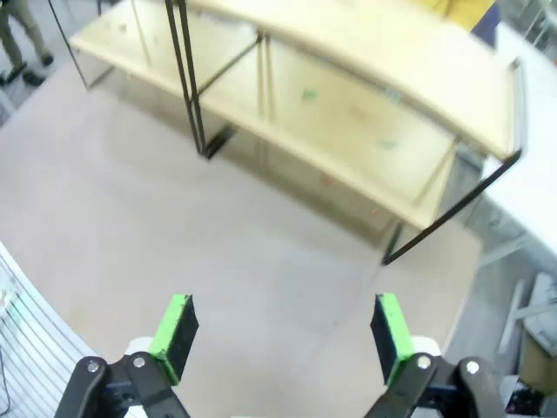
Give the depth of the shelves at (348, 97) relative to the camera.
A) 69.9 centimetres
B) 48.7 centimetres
B
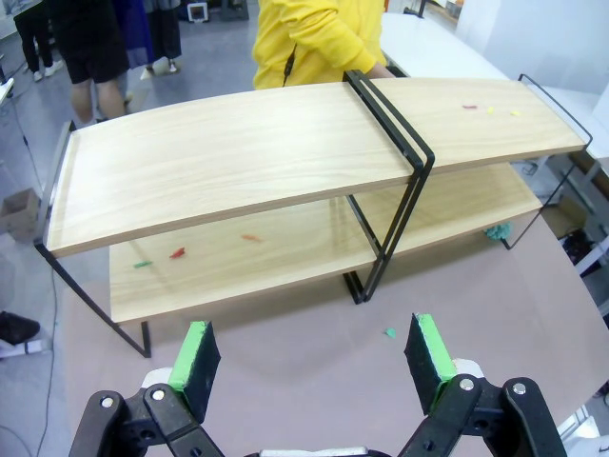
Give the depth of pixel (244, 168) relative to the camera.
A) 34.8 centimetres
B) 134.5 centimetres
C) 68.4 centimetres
A
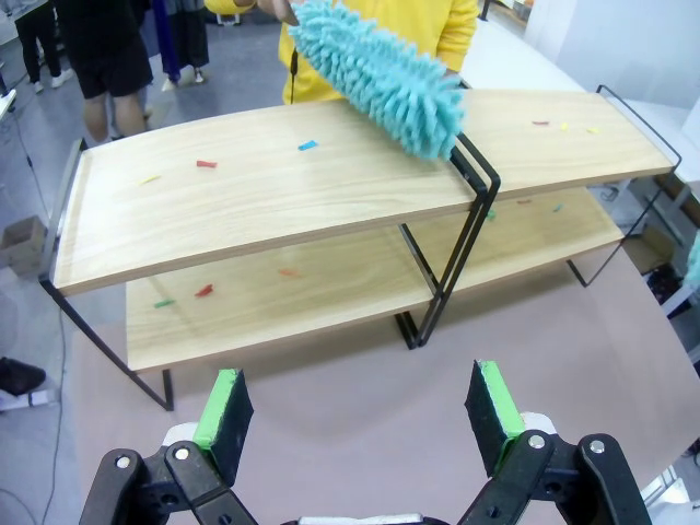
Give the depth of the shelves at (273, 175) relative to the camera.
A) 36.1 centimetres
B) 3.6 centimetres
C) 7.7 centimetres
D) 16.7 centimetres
A
